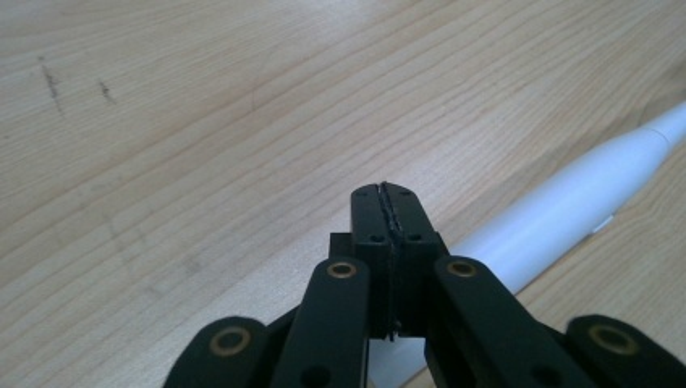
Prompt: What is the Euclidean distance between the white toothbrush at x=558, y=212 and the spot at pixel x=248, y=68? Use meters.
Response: 0.153 metres

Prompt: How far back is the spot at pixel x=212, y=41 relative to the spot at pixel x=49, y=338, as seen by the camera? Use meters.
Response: 0.057 metres

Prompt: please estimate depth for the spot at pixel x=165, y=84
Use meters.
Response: 0.170 metres

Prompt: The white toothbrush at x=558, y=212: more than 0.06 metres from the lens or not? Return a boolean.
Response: true

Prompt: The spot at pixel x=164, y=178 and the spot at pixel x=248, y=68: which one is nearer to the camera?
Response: the spot at pixel x=164, y=178

